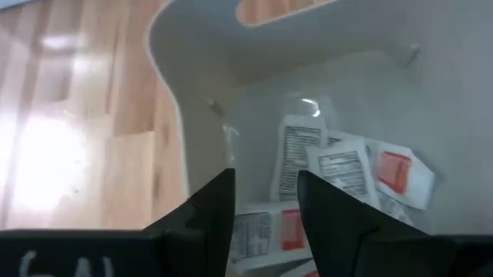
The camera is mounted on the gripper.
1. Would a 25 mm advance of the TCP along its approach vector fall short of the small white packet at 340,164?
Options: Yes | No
Yes
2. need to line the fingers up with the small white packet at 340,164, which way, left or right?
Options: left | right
right
